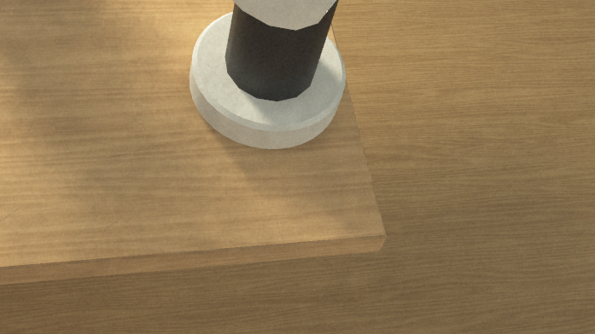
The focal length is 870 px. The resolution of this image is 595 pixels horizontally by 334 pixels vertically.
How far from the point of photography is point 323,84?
75.0 centimetres

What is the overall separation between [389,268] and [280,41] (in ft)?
2.74

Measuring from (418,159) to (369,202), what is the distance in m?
0.84

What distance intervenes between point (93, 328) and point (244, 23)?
0.76 metres

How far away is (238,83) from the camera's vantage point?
727mm

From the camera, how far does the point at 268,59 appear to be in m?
0.69

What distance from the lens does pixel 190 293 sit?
135.3cm

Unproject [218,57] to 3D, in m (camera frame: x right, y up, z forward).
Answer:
(-0.067, 0.094, 0.745)

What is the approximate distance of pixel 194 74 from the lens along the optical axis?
0.73 meters

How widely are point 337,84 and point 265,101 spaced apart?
67 millimetres

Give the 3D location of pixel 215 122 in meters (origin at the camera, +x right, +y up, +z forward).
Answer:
(-0.069, 0.038, 0.735)

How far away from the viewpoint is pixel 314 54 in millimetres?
699

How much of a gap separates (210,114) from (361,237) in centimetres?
16.3

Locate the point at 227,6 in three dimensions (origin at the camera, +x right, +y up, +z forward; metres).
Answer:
(-0.066, 0.152, 0.823)

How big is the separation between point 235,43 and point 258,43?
0.104ft

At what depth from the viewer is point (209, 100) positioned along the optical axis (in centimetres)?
72.3

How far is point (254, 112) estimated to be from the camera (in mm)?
722

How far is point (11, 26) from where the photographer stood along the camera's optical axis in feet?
2.51
